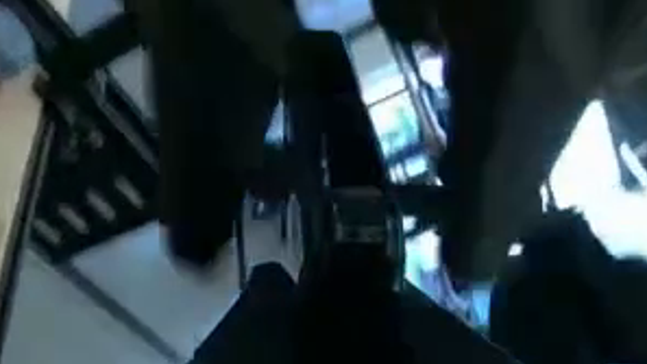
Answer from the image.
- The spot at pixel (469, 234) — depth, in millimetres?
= 119
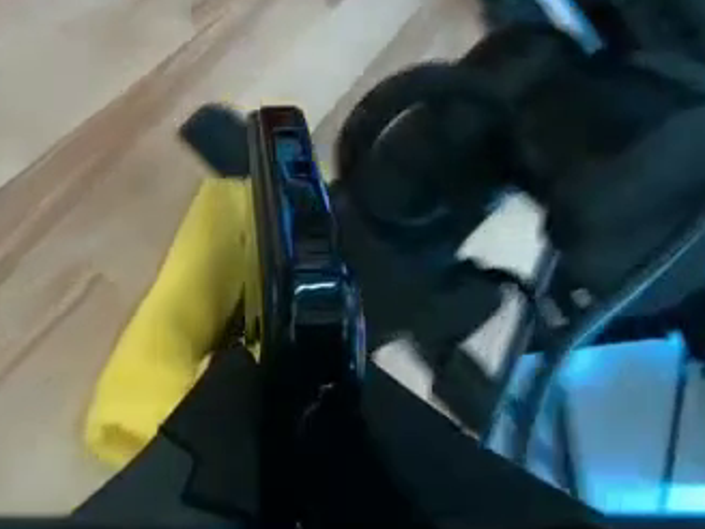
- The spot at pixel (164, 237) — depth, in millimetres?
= 345
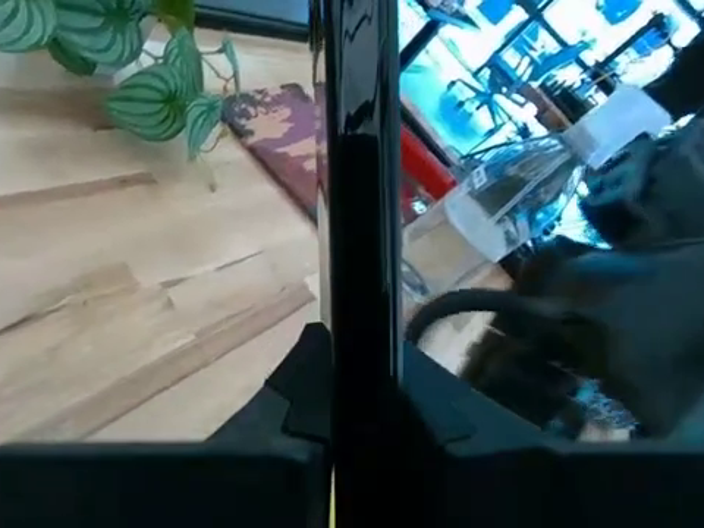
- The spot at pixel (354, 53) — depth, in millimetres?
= 73
